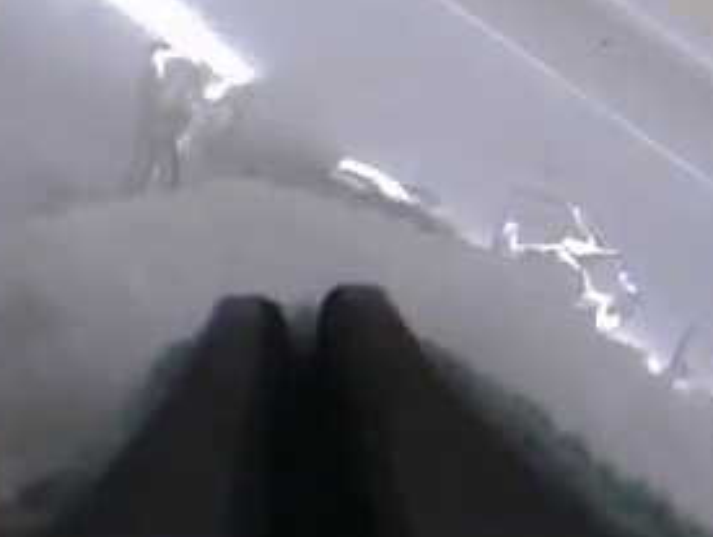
(1) Say how far the spot at (447, 463) is from the spot at (675, 110). (in cm)
Solution: 16.0
(2) How far away does the spot at (431, 182) sit from the point where this was shot? (in cm)
Solution: 23.3
(3) Which is nearer in depth, the spot at (309, 45) or the spot at (447, 463)?
Solution: spot at (447, 463)
(4) How far away does the spot at (413, 3) sit from the point where this was shot? (in cm)
Solution: 22.8
(5) How far is the spot at (675, 110) from where the picture was taken? (in cm)
Solution: 23.3
